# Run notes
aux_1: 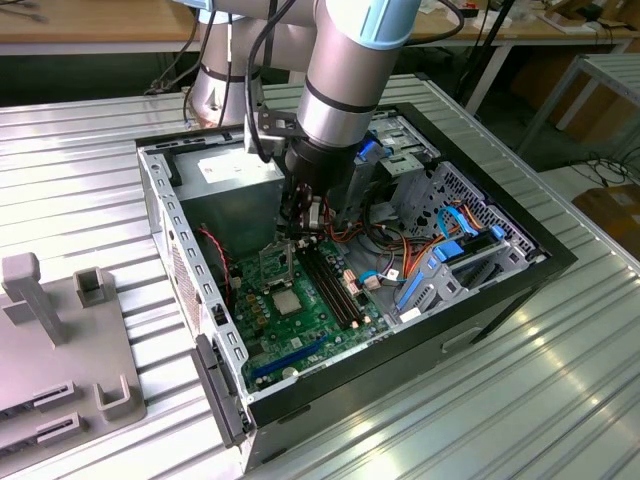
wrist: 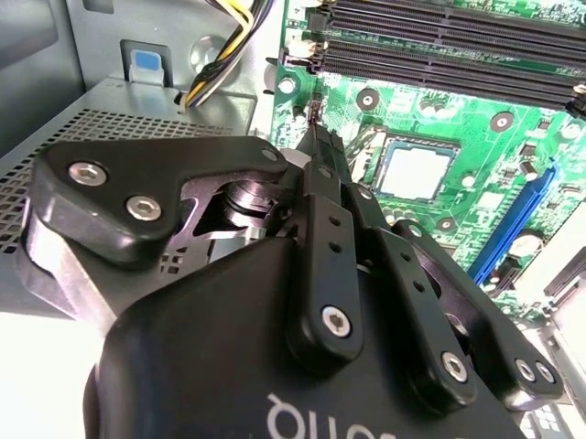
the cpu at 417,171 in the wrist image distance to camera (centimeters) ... 21.3
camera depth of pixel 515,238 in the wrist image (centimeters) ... 24.3
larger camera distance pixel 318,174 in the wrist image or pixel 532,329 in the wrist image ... pixel 532,329 in the wrist image
